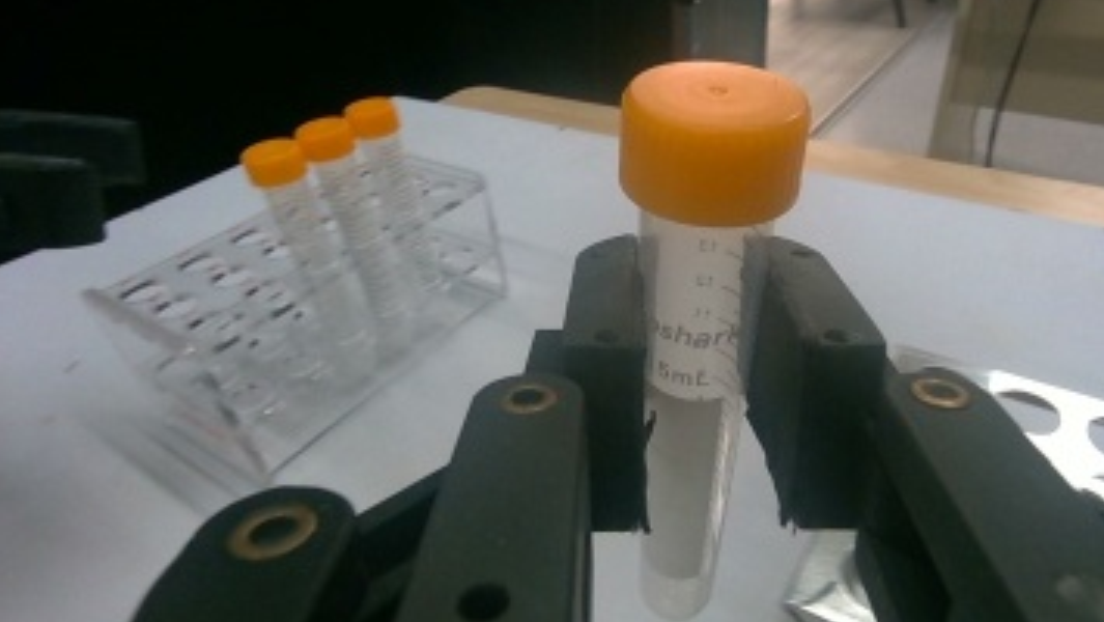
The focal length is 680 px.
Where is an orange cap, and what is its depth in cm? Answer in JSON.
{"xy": [716, 116], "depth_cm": 6.5}
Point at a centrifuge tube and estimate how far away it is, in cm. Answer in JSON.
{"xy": [374, 119], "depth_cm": 27.9}
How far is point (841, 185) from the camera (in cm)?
46.2
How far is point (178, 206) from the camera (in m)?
0.493
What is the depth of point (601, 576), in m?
0.239
